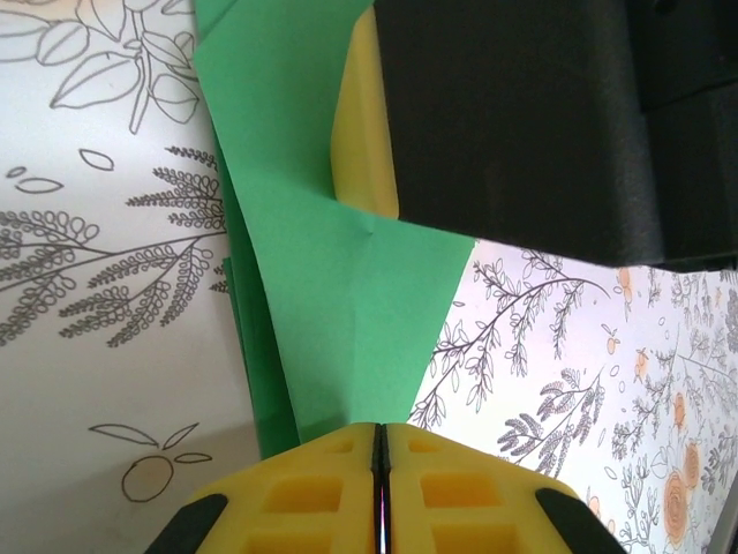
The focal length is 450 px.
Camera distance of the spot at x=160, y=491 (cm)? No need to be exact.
About 8 cm from the camera.
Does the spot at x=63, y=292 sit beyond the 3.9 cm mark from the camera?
yep
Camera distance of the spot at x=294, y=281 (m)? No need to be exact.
0.10 m or so.
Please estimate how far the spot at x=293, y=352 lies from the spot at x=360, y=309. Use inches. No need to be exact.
Best guess: 1 in.
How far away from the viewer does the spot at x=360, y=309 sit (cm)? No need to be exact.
Maybe 12 cm.
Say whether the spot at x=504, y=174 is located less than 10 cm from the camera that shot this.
yep
